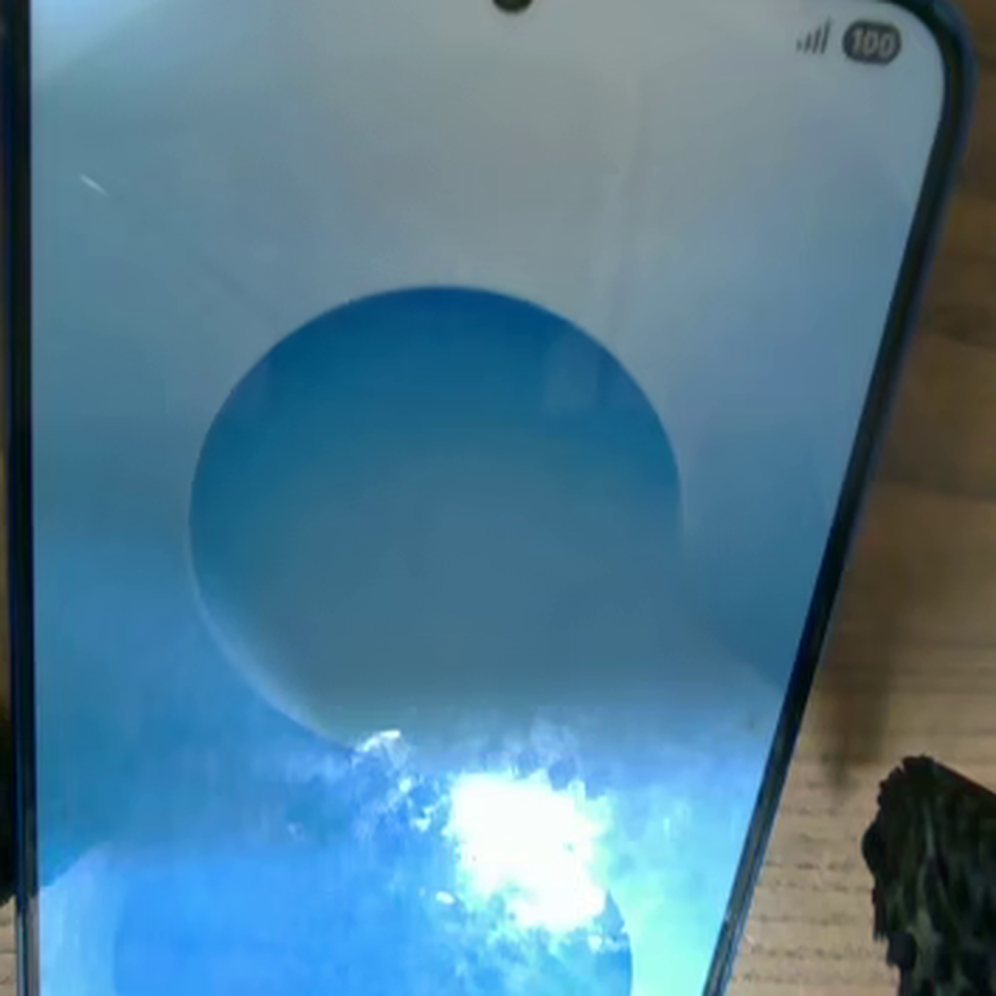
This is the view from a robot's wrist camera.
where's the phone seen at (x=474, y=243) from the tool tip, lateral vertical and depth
0.3 centimeters right, 5.8 centimeters up, 0.6 centimeters forward.

